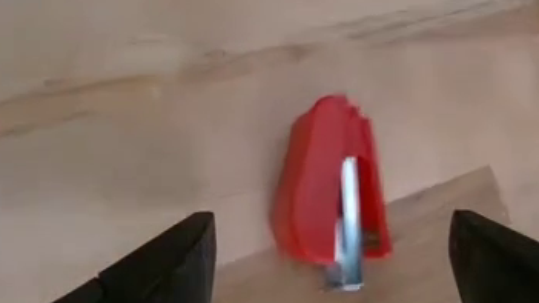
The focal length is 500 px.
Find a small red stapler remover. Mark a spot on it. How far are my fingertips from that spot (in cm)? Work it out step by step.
Where the fingertips would meet: pixel (342, 232), depth ~ 10.9 cm
Small red stapler remover: pixel (327, 194), depth ~ 11.6 cm
Forward = object depth - fingertip depth = 11.6 - 10.9 = 0.7 cm
Right of the fingertips ~ -0.3 cm
Down from the fingertips ~ -0.8 cm
Distance = sqrt(forward**2 + right**2 + down**2) = sqrt(0.7**2 + (-0.3)**2 + (-0.8)**2) = 1.1 cm
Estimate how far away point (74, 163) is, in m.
0.121
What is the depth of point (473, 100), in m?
0.155
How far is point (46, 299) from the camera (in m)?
0.113
